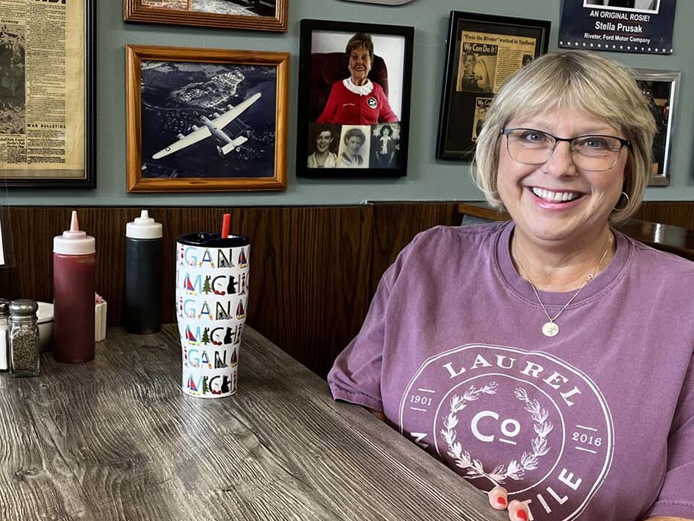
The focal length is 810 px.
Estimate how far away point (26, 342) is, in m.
1.410
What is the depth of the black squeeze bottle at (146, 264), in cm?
169.4
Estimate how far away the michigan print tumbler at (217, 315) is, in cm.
130.1
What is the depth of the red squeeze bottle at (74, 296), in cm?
149.6
